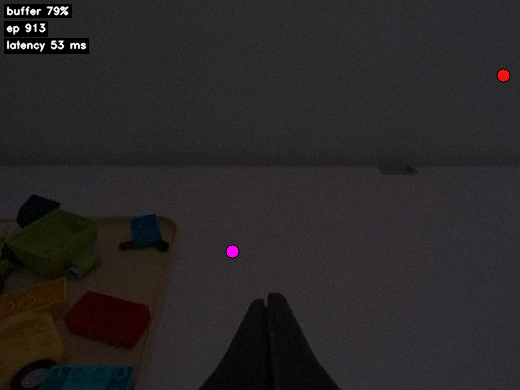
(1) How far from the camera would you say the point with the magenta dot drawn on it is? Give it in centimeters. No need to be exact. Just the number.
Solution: 38
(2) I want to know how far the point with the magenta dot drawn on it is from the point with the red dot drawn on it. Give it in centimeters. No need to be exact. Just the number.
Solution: 54
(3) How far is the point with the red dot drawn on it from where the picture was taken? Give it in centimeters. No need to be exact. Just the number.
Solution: 53
